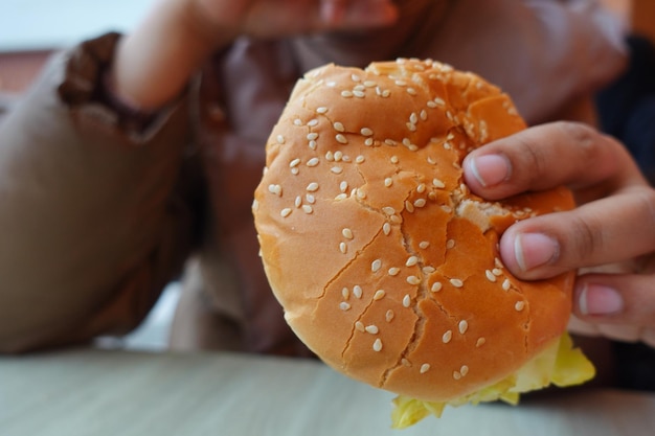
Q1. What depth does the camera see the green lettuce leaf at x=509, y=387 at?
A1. 0.244 metres

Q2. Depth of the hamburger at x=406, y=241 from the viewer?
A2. 0.234 metres

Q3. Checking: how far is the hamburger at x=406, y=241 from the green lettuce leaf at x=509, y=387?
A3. 0.053 metres

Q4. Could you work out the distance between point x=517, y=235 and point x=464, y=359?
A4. 0.038 metres

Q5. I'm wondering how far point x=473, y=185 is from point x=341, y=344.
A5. 0.060 metres

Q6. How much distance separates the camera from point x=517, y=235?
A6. 0.240 metres

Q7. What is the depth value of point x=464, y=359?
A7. 0.229 metres

